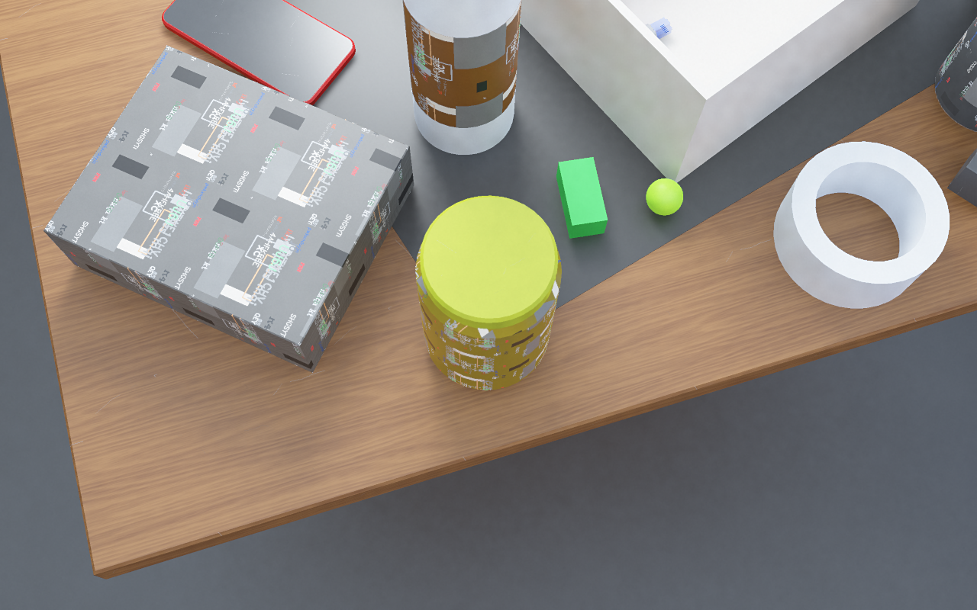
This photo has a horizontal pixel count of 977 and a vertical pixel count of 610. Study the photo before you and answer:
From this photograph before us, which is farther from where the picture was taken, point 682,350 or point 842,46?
point 842,46

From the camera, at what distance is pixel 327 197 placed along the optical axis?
0.715m

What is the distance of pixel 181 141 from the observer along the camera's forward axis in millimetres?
729

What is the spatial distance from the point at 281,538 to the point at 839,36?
2.972 feet

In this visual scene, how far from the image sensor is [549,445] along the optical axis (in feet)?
4.528

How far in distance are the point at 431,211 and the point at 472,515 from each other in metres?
0.660

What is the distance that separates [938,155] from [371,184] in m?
0.428

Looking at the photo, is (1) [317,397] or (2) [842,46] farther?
(2) [842,46]

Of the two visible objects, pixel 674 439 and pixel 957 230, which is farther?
pixel 674 439

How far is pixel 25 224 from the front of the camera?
4.857ft

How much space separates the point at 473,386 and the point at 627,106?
0.235 meters

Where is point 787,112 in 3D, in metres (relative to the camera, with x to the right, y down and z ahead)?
(0.228, -0.147, 0.813)

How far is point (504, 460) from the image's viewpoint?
4.504 feet

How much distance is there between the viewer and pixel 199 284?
27.26 inches

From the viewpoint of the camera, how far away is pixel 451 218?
24.74 inches

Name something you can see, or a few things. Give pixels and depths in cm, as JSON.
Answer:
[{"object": "block", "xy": [582, 197], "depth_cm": 76.0}]

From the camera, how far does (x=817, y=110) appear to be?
0.813 metres

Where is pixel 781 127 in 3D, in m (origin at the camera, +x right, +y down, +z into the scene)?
(0.222, -0.135, 0.808)
